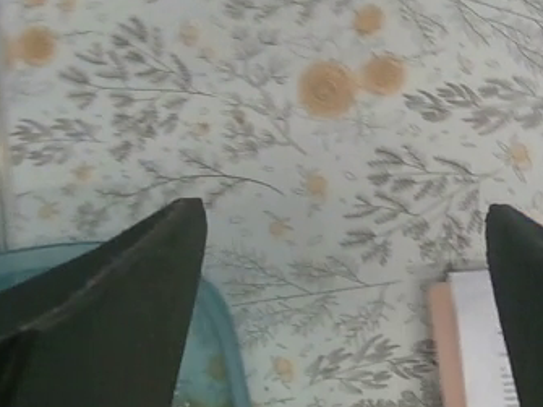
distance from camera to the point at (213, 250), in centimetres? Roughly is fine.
Roughly 47 centimetres from the viewpoint.
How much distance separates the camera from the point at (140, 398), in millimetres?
Depth: 116 millimetres.
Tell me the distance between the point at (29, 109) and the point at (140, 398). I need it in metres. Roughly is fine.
Roughly 0.42 metres in a straight line.
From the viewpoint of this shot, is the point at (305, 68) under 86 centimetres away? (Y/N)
Y.
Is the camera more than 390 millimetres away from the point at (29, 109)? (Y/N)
Y.
